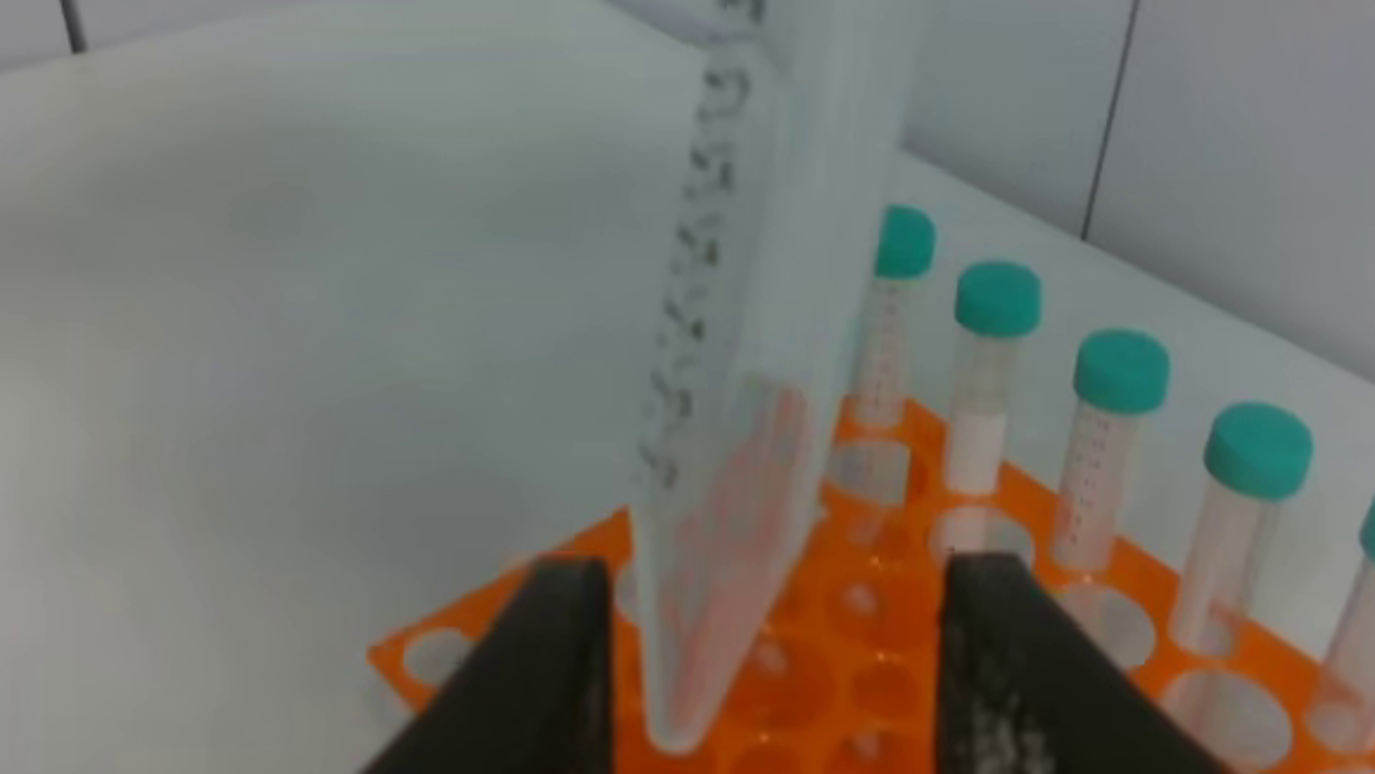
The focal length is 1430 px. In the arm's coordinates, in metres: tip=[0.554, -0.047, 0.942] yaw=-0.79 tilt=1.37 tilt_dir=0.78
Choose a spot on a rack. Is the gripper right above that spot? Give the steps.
Rack: pixel (882, 654)
Going straight down, the gripper lands: below the picture
Gap right in the picture ≈ 0.037 m
Gap up in the picture ≈ 0.148 m
Picture right, in the arm's axes = (cos(yaw), sin(yaw)) = (cos(-0.79), sin(-0.79)) = (0.704, -0.710)
Picture up, in the arm's axes = (-sin(yaw), cos(yaw)) = (0.710, 0.704)
Move = gap right · picture right + gap up · picture up = 0.037 · (0.704, -0.710) + 0.148 · (0.710, 0.704) = (0.131, 0.078) m
New position = tip + move = (0.554, -0.047) + (0.131, 0.078) = (0.685, 0.031) m
Distance to move = √(0.131² + 0.078²) = 0.152 m
Lined up (within 0.02 m)? 0.152 ≥ 0.02, so no
